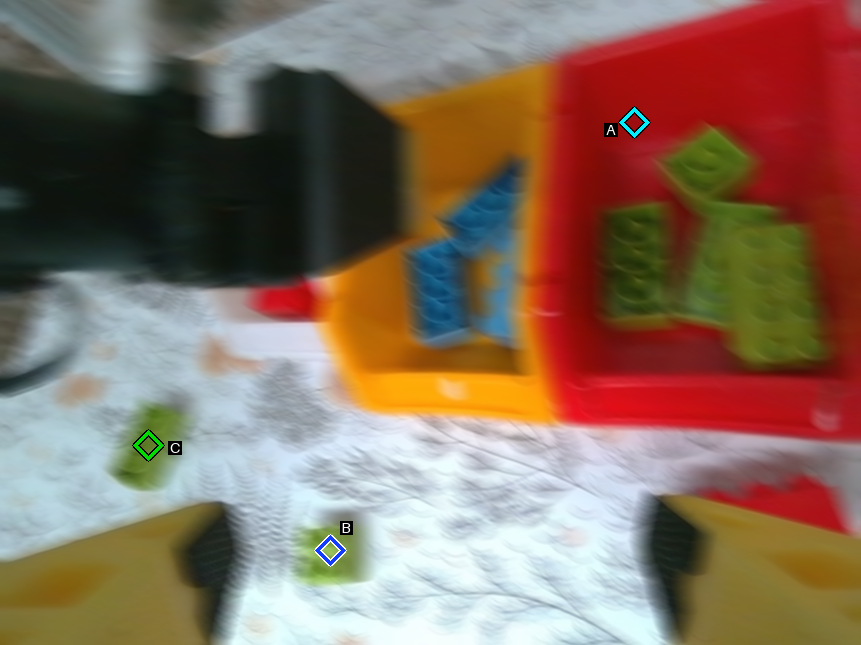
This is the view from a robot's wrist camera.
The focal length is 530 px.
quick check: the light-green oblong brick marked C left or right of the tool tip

Left

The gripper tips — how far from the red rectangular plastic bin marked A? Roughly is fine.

26 cm

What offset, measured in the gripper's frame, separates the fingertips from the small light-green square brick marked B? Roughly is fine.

6 cm left, 18 cm down and 15 cm forward

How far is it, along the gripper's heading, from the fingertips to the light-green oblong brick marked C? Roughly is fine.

26 cm

